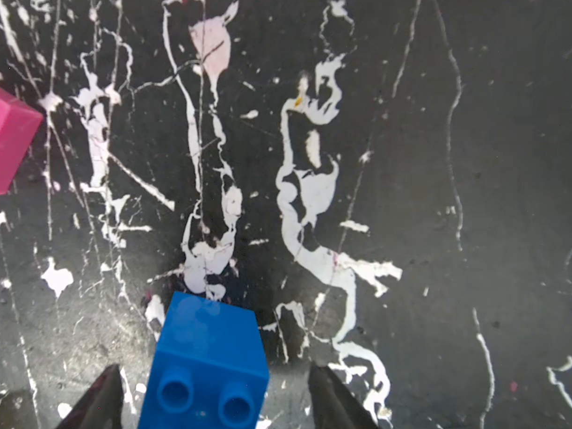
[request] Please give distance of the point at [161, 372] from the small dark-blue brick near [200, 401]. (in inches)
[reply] around 0.5 inches
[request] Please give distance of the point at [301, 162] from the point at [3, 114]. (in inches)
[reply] around 3.9 inches
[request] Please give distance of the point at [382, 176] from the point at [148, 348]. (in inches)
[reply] around 4.3 inches
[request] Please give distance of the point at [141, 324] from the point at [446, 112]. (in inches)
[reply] around 5.4 inches
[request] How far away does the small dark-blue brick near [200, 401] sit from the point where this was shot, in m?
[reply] around 0.080 metres
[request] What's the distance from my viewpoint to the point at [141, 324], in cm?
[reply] around 11.5 centimetres
